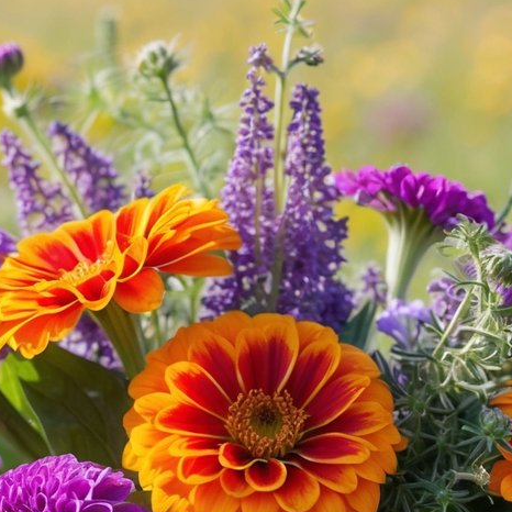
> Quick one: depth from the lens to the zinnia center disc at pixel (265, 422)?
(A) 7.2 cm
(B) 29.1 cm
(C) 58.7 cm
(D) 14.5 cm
C
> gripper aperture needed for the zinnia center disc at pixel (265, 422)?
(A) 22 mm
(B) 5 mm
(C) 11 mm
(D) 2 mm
A
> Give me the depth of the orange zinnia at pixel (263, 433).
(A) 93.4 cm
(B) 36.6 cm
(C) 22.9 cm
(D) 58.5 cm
D
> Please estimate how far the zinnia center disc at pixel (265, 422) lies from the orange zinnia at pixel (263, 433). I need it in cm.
0.4 cm.
